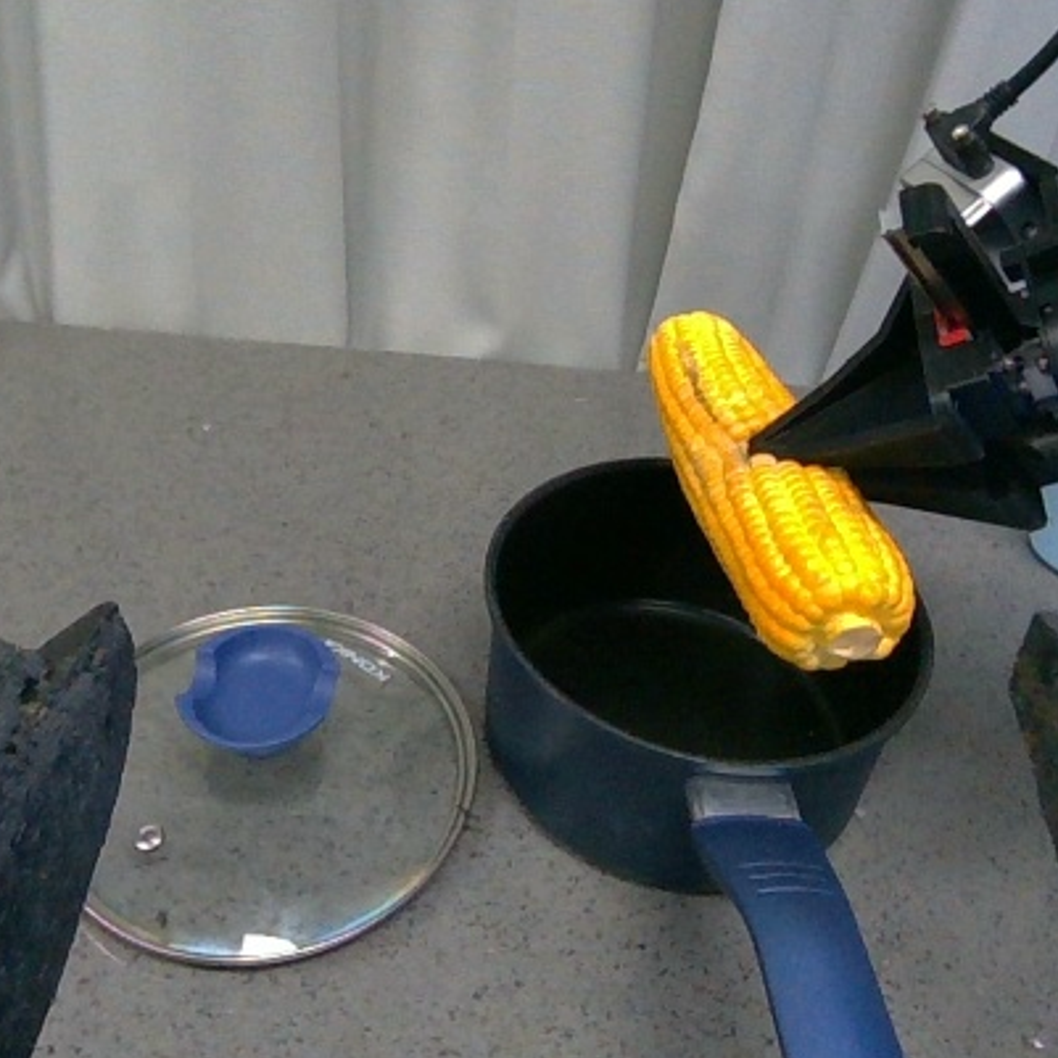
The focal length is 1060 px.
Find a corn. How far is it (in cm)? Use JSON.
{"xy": [824, 581], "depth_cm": 29.9}
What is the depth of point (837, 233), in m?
0.661
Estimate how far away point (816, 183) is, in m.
0.643
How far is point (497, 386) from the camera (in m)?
0.688
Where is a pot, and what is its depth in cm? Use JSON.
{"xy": [689, 763], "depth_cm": 33.6}
